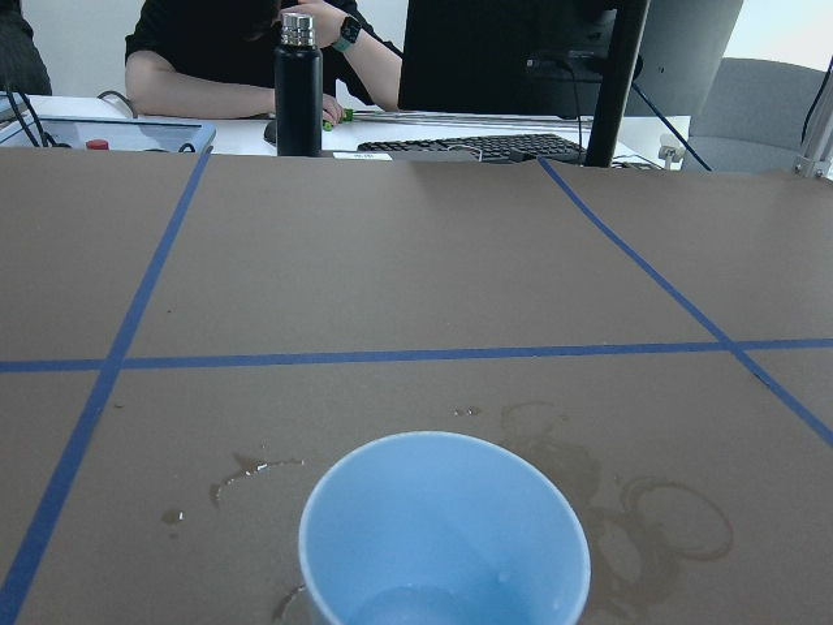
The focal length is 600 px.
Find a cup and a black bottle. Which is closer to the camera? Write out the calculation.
Cup: pixel (432, 527), depth: about 20.5 cm
Black bottle: pixel (300, 85), depth: about 87.8 cm
Depths: 20.5 < 87.8
Closer: cup
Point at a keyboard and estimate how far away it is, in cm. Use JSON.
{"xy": [499, 149], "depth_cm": 110.6}
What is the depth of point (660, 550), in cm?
26.5
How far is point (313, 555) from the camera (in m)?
0.166
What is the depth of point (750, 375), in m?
0.392
